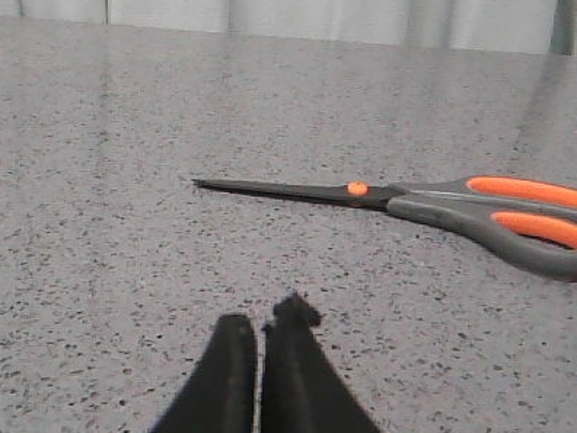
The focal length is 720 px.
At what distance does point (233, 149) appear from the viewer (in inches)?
15.67

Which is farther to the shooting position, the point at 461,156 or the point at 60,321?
the point at 461,156

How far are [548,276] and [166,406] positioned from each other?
174 mm

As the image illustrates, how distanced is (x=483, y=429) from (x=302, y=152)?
0.681ft

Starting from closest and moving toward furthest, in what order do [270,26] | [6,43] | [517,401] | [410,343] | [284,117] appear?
[517,401] < [410,343] < [284,117] < [6,43] < [270,26]

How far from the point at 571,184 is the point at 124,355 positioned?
0.273m

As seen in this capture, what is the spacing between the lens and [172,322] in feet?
0.845

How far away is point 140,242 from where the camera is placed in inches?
11.86

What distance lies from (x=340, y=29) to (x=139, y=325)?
42.4cm

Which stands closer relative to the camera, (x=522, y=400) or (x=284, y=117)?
(x=522, y=400)

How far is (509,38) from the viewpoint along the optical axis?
64.1cm

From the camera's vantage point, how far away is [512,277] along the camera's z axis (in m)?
0.310

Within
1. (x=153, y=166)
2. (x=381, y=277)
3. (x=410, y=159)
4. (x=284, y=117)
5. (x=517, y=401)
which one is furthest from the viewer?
(x=284, y=117)

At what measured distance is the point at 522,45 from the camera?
648 mm

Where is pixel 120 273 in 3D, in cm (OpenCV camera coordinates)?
(-6.6, 2.2, 28.1)

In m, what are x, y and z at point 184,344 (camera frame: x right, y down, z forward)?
(-0.036, 0.043, 0.248)

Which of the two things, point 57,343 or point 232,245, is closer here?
point 57,343

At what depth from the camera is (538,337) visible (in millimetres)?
274

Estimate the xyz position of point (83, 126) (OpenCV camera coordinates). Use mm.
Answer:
(-117, -52, 406)

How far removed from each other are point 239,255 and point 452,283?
8.8cm

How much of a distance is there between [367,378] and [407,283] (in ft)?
0.206

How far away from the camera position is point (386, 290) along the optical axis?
28.9cm

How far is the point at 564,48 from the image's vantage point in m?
0.662
